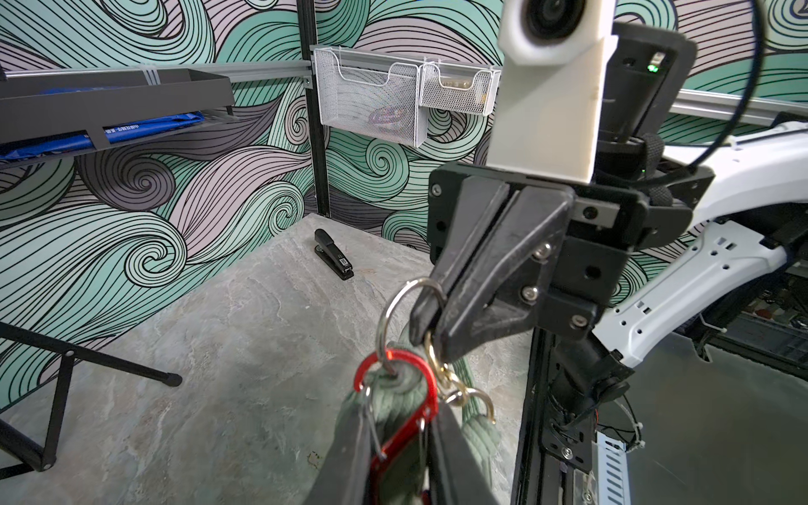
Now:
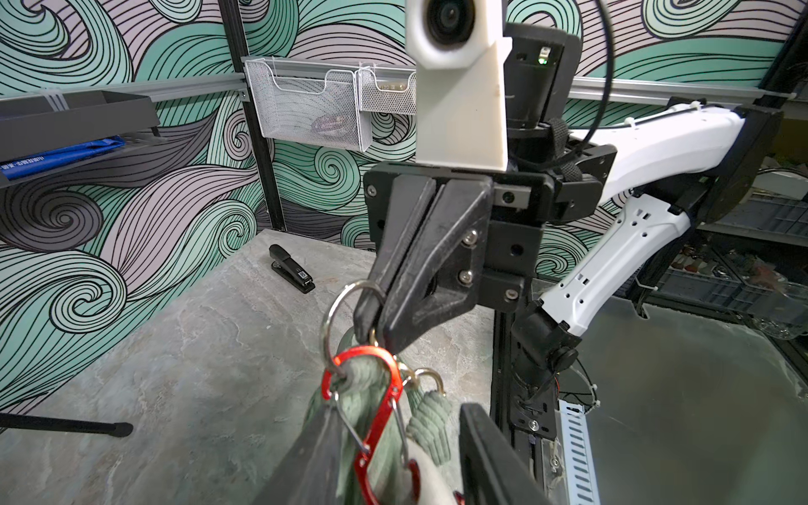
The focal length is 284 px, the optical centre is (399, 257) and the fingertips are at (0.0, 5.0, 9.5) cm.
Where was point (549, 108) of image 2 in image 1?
[645, 122]
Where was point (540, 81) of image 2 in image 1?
[643, 91]
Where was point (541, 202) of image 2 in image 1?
[630, 223]
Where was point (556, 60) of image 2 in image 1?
[666, 69]
